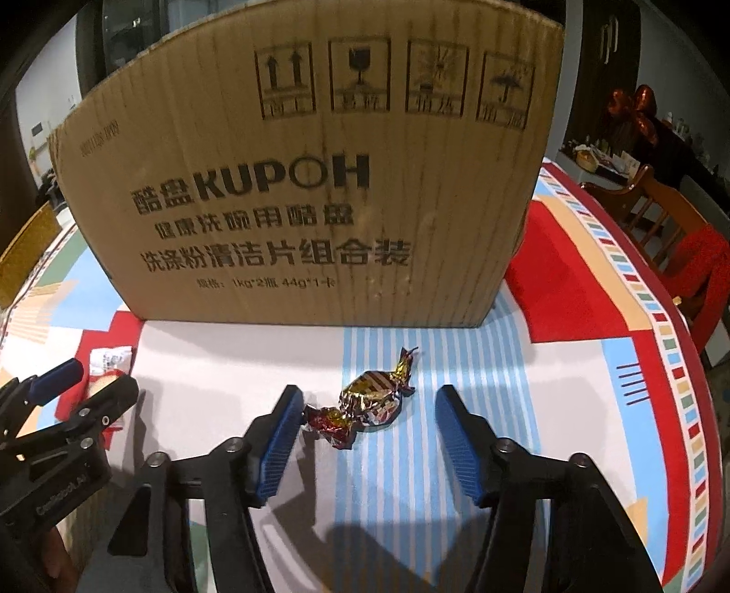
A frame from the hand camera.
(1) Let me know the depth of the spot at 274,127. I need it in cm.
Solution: Around 6.8 centimeters.
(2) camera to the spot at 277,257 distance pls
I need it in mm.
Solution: Roughly 111 millimeters.
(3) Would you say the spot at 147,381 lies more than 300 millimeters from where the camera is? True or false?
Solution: false
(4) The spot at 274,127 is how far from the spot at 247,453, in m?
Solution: It comes to 0.098 meters.
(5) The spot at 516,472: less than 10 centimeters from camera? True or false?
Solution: true
